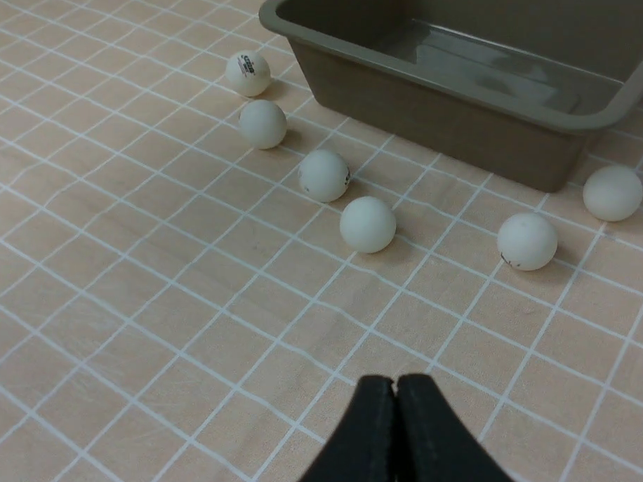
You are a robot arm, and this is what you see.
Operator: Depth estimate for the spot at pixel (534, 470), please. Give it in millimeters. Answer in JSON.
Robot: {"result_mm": 338}
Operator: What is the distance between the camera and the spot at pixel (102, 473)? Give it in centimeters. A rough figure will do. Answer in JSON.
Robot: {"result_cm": 37}
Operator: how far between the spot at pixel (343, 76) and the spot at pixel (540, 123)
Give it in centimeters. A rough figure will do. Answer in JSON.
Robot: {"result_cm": 18}
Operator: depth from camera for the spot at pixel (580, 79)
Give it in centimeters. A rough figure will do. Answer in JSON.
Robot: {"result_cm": 57}
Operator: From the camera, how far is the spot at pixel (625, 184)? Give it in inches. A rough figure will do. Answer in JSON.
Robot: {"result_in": 17}
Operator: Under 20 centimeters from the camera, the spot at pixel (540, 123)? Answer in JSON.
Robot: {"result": false}
